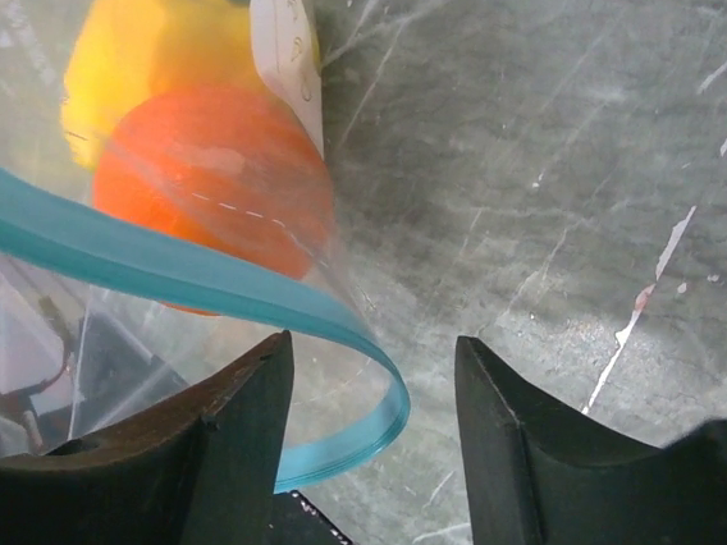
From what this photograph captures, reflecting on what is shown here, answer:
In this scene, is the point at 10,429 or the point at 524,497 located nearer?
the point at 524,497

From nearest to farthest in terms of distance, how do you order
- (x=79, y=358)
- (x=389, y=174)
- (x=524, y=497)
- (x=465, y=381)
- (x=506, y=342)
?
(x=524, y=497)
(x=465, y=381)
(x=506, y=342)
(x=389, y=174)
(x=79, y=358)

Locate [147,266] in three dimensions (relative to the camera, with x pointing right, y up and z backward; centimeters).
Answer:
(-3.5, 0.1, -9.2)

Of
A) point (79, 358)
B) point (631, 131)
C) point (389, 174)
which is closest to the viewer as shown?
point (631, 131)

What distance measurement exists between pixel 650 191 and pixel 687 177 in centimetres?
1.1

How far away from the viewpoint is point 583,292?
188mm

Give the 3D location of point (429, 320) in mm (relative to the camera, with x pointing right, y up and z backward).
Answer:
(28, -20, -232)

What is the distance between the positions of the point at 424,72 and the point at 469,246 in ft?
0.230

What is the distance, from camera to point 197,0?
0.187 meters

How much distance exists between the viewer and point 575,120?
18.1 centimetres

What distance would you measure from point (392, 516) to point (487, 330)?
11.2 cm

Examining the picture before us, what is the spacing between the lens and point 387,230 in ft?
0.785

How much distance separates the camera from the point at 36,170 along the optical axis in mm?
462

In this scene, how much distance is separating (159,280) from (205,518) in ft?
0.125

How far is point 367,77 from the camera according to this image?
0.234 meters

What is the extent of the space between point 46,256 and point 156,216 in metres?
0.075

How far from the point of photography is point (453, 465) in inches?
9.29

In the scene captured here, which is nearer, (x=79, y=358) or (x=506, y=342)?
(x=506, y=342)

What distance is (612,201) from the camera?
17.7 cm

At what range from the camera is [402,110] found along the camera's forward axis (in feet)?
0.737

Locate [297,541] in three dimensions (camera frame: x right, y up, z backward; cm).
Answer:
(-3.7, -15.2, -31.3)

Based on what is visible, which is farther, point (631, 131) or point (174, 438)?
point (631, 131)

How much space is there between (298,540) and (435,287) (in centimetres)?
18.0
